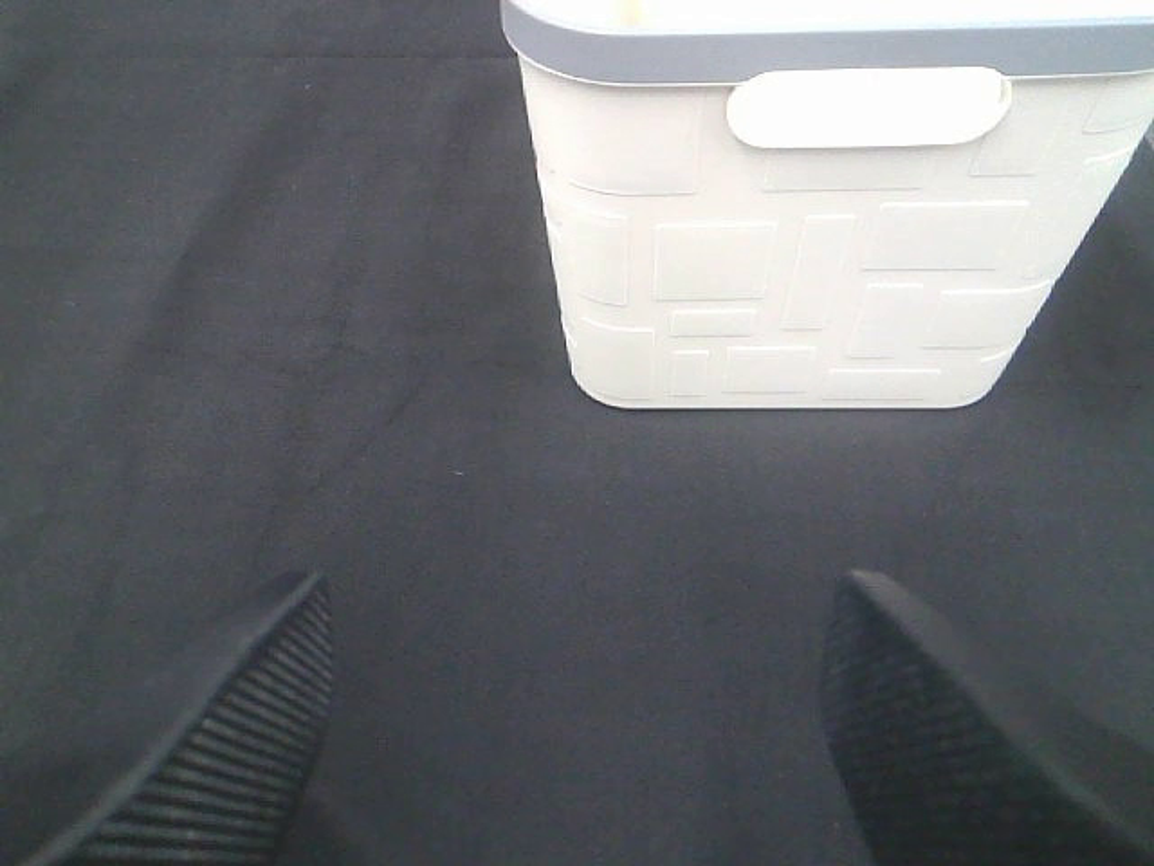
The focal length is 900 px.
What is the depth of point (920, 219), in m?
0.36
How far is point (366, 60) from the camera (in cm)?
73.9
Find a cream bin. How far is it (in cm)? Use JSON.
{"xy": [814, 235], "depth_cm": 37.2}
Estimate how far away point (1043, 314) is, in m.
0.52
